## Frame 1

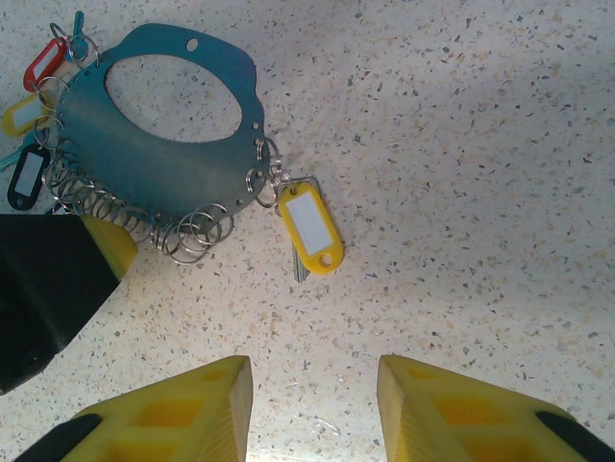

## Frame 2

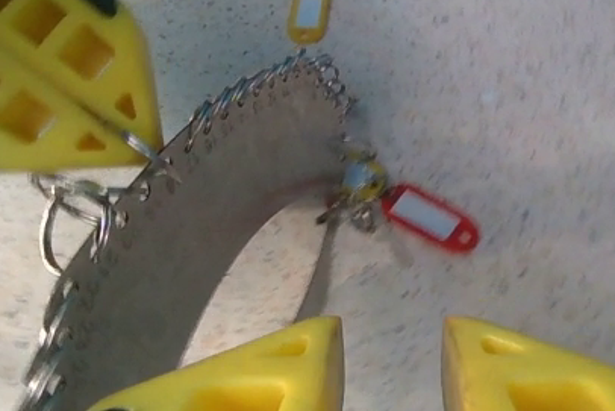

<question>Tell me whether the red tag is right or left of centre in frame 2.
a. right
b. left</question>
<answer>a</answer>
